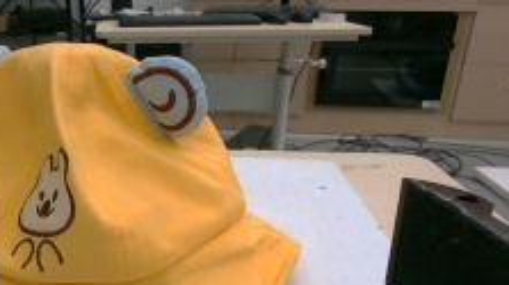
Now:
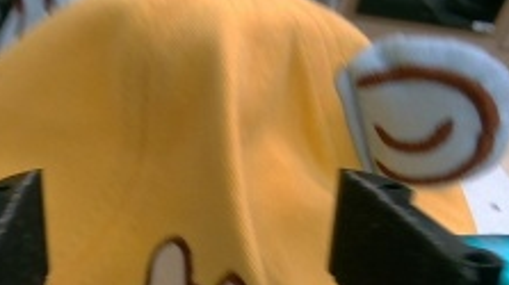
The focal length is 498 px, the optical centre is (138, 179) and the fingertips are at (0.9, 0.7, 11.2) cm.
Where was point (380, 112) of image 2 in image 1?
[146, 93]
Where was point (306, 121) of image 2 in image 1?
[113, 102]
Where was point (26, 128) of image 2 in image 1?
out of view
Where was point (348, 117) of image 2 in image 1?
[136, 99]
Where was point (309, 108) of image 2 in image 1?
[112, 95]
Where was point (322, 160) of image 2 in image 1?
[127, 121]
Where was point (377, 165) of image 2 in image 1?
[158, 123]
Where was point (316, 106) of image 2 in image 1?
[115, 94]
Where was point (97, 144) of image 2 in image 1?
[13, 125]
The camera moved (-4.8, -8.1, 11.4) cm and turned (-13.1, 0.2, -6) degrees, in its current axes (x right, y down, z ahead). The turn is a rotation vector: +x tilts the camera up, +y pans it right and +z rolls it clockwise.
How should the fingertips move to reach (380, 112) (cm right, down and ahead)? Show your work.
Match in image 1: (146, 93)
Lens distortion: small
With the camera's turn undone = (146, 93) rotated by (13.1, -0.2, 6) degrees = (161, -30)
Shift in x = 161 - 380 = -219 px
Pixels from centre = 161 - 138 = 23 px
Depth = (focal length * move right - pixels from centre * move ahead) / shift = (498 * (-4.8) - 23 * 11.4) / (-219) = (-2390.4 - 262.2) / (-219) = -2652.6 / (-219) = 12.1 cm
Right of the camera = (x - centre x) * depth / focal length = (380 - 138) * 12.1 / 498 = 5.9 cm
Down from the camera = (y - centre y) * depth / focal length = (112 - 179) * 12.1 / 498 = -1.6 cm
From the fingertips = (right, down, depth) - fingertips = (5.9, -1.6, 12.1) - (0.9, 0.7, 11.2) = (5.0, -2.3, 0.9) cm
Is that point where the fingertips would close? no
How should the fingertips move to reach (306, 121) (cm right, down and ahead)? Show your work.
Match in image 1: (113, 102)
Lens distortion: small
With the camera's turn undone = (113, 102) rotated by (13.1, -0.2, 6) degrees = (125, -23)
Shift in x = 125 - 306 = -181 px
Pixels from centre = 125 - 138 = -13 px
Depth = (focal length * move right - pixels from centre * move ahead) / shift = (498 * (-4.8) - (-13) * 11.4) / (-181) = (-2390.4 - (-148.2)) / (-181) = -2242.2 / (-181) = 12.4 cm
Right of the camera = (x - centre x) * depth / focal length = (306 - 138) * 12.4 / 498 = 4.2 cm
Down from the camera = (y - centre y) * depth / focal length = (121 - 179) * 12.4 / 498 = -1.4 cm
From the fingertips = (right, down, depth) - fingertips = (4.2, -1.4, 12.4) - (0.9, 0.7, 11.2) = (3.3, -2.1, 1.2) cm
Is that point where the fingertips would close? no
